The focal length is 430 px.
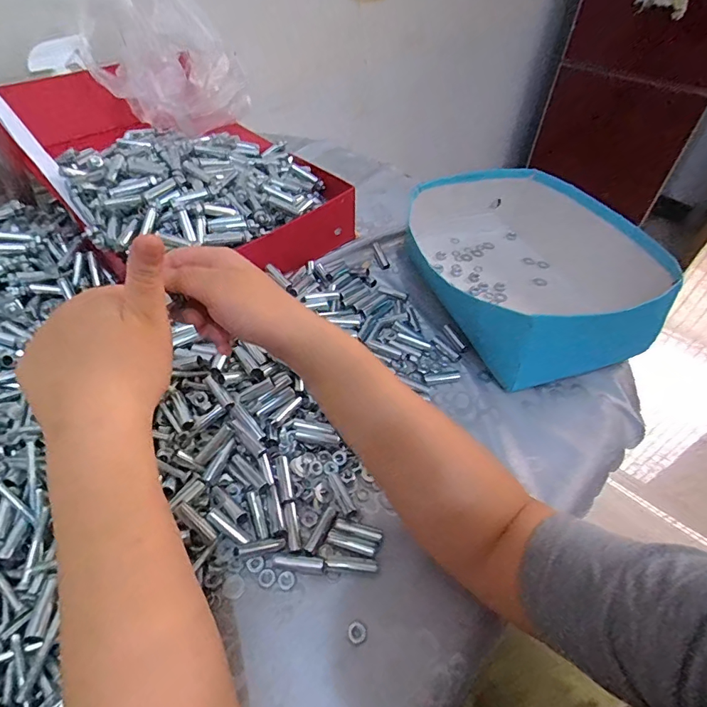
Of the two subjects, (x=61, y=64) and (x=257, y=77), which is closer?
(x=61, y=64)

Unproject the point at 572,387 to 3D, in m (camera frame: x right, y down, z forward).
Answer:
(0.235, 0.037, 0.466)

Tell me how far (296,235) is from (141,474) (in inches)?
15.11

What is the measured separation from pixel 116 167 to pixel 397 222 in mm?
376

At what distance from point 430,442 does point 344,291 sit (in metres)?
0.298

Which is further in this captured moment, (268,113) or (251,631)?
(268,113)

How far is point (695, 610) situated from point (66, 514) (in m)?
0.314

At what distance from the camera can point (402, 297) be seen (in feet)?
1.787

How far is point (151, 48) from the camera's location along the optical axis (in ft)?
1.900

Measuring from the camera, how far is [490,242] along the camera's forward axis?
2.107 feet

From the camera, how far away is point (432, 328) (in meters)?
0.512

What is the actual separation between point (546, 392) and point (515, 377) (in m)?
0.046

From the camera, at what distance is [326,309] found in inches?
19.57

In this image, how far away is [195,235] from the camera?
1.557 ft

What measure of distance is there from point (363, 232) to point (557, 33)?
1546 mm

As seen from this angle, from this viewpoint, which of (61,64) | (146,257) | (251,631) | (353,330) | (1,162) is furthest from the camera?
(61,64)

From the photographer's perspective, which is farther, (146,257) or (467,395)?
(467,395)

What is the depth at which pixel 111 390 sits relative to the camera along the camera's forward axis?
0.218 metres

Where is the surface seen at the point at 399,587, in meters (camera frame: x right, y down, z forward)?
(0.035, 0.180, 0.332)

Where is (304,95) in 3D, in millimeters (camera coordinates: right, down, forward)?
(-153, -801, 1345)

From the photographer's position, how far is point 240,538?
1.102 ft

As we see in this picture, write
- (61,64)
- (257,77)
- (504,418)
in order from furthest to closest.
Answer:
(257,77) → (61,64) → (504,418)

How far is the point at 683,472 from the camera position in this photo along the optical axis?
1.503 meters
